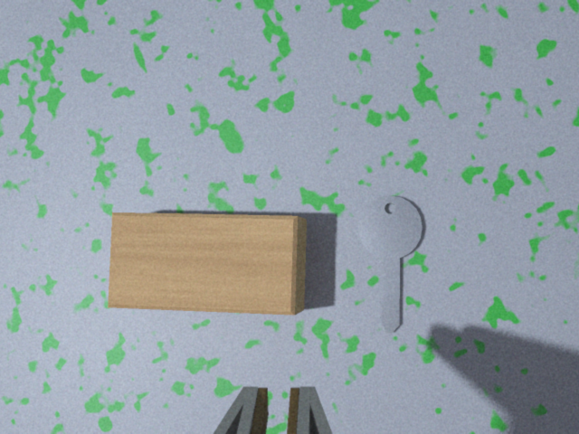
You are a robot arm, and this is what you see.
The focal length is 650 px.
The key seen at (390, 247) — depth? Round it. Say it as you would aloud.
Twenty-three centimetres.

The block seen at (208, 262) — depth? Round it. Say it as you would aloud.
Twenty-two centimetres.

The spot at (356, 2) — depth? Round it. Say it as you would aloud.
Twenty-four centimetres.

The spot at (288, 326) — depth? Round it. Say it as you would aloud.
Twenty-four centimetres.

